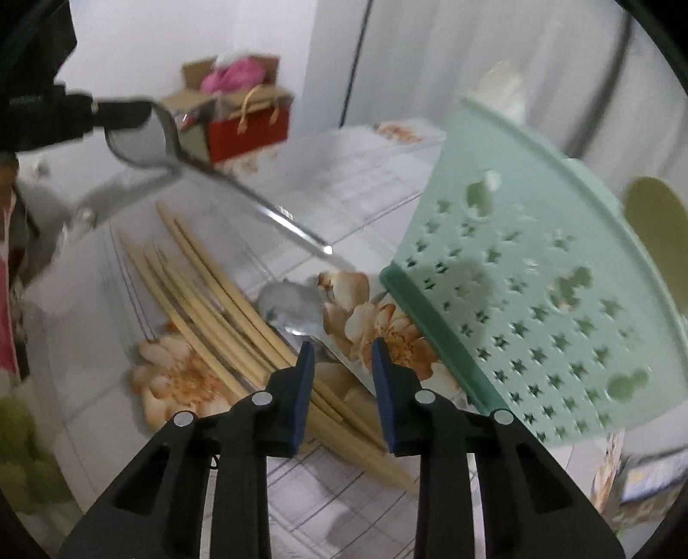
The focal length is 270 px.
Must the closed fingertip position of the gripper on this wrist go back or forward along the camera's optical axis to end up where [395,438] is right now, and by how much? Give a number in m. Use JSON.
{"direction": "back", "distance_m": 0.066}

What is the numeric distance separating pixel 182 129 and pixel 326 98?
0.634 m

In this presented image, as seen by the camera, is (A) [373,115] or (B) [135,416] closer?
(B) [135,416]

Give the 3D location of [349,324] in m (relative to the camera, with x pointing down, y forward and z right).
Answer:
(0.028, 0.174, 0.006)

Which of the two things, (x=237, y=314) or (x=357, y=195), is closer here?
(x=237, y=314)

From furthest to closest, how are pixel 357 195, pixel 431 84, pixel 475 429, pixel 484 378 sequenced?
pixel 431 84
pixel 357 195
pixel 484 378
pixel 475 429

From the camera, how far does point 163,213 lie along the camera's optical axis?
7.86 inches

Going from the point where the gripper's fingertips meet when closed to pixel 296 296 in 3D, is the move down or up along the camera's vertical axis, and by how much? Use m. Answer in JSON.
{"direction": "up", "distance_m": 0.027}

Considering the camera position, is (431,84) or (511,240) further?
(431,84)

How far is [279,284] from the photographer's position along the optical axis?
18.3 cm

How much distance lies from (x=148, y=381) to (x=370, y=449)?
140mm

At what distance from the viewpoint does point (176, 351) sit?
140 millimetres

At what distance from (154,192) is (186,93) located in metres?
1.061

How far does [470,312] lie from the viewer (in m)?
0.138

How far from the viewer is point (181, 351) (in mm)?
140

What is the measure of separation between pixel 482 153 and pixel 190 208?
0.769 ft

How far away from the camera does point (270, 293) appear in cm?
17.7

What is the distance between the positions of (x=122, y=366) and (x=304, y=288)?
0.468 ft

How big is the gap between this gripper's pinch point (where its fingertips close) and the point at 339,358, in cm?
3.2

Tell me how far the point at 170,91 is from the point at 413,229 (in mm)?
1409

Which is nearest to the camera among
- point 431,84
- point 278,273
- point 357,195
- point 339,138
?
point 278,273

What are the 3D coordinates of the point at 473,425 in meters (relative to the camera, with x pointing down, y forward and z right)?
(0.044, 0.065, 0.040)

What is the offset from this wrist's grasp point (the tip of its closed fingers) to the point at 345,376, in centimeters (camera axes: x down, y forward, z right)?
(2.1, 2.4, 0.2)

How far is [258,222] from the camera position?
0.699ft

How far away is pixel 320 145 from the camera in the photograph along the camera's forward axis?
31.2 centimetres

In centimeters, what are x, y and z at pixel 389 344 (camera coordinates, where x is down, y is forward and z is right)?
(4.1, 17.1, 3.2)

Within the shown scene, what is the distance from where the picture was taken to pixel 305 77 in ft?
2.602
